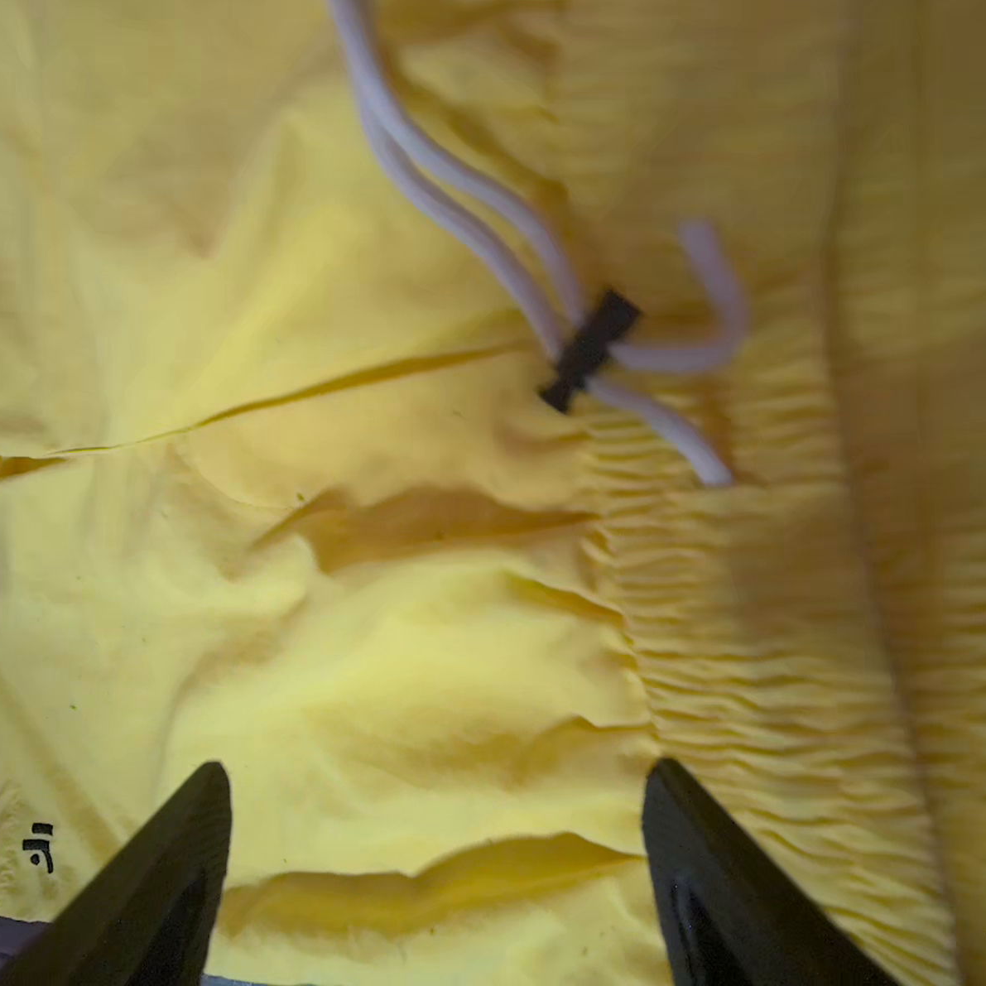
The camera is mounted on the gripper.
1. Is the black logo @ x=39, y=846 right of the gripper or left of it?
left
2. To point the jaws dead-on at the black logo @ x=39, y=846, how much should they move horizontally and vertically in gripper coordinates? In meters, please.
0.26 meters to the left, 0.29 meters down
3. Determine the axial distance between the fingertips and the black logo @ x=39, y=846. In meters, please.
~0.17 meters
